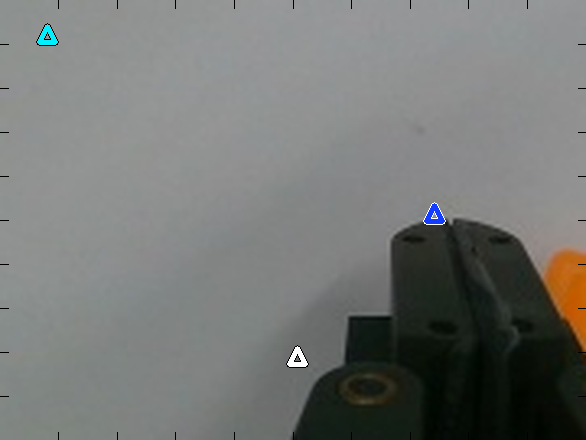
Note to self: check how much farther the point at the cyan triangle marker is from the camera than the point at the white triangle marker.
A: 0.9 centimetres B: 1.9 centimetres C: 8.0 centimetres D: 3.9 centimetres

D

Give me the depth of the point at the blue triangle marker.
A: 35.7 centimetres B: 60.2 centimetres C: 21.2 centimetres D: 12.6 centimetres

D

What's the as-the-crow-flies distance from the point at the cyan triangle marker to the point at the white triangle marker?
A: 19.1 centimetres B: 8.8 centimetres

B

